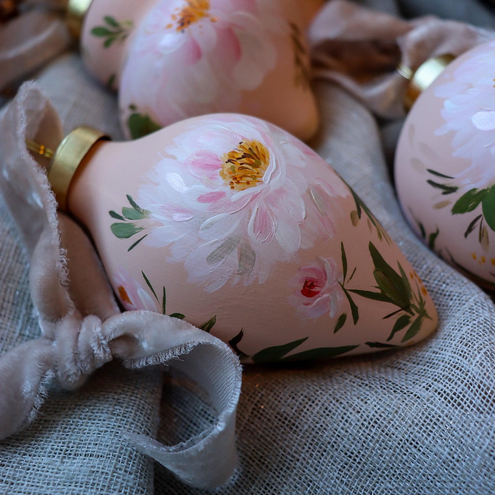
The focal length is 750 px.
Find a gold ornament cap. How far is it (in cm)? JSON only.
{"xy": [71, 159], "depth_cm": 21.0}
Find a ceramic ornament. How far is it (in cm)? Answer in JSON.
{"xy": [241, 238], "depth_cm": 18.5}
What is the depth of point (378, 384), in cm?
20.5
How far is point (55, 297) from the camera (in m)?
0.200
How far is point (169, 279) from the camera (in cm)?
18.9
